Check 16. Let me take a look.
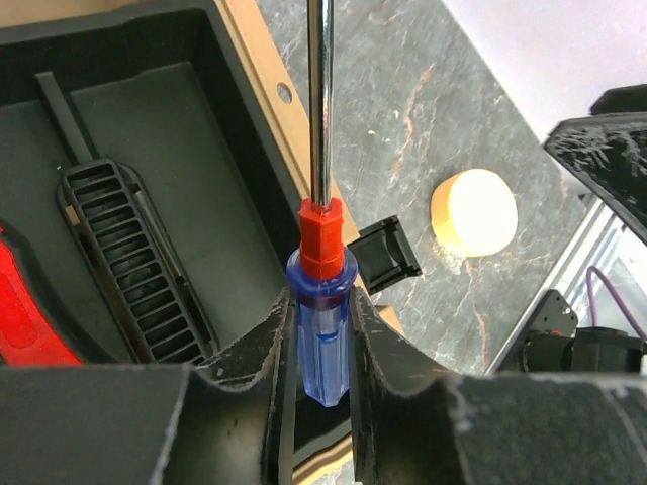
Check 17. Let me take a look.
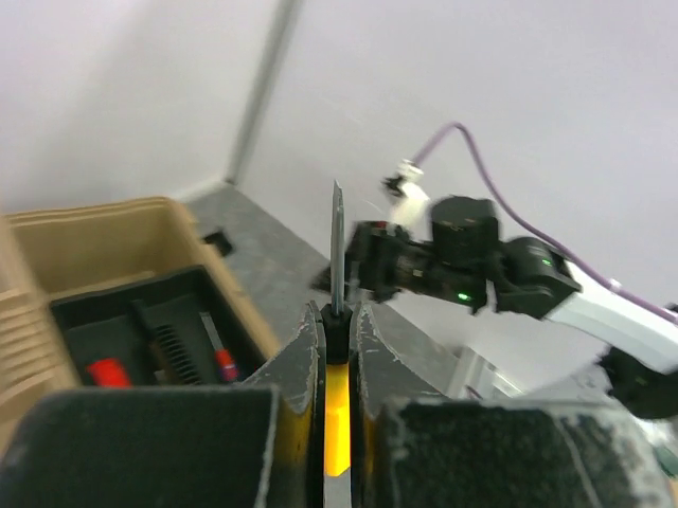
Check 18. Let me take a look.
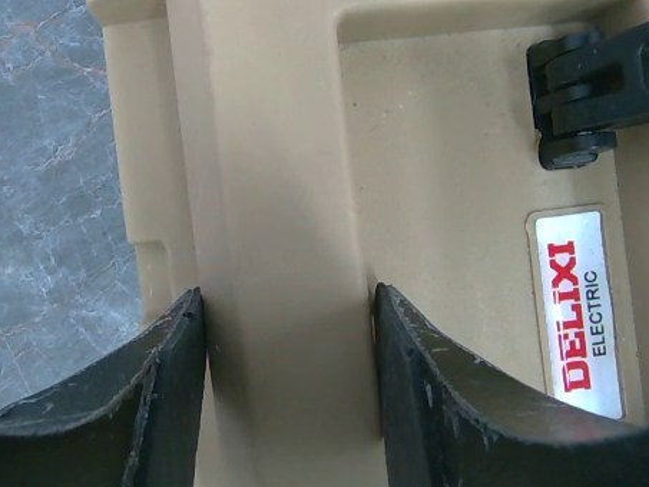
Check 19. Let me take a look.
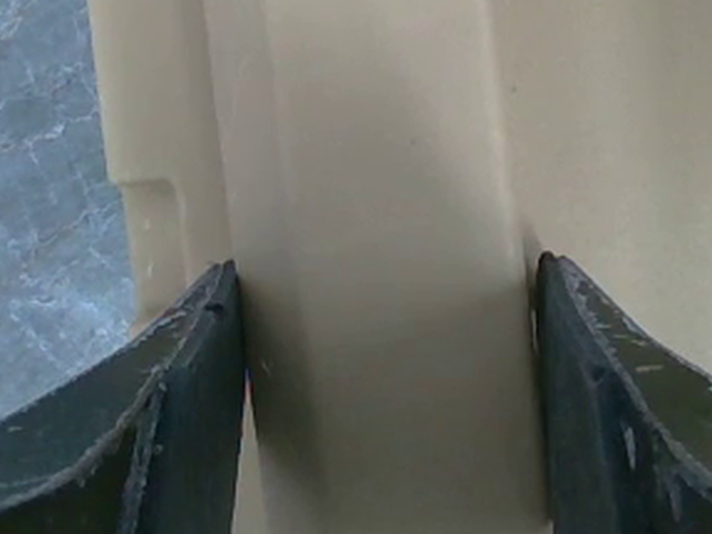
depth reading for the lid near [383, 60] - 13.3 cm
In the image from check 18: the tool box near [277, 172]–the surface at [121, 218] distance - 22.8 cm
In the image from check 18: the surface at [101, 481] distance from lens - 6.3 cm
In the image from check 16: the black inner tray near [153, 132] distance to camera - 25.8 cm
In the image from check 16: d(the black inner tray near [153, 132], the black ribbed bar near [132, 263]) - 9.9 cm
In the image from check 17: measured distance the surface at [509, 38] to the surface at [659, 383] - 55.9 cm
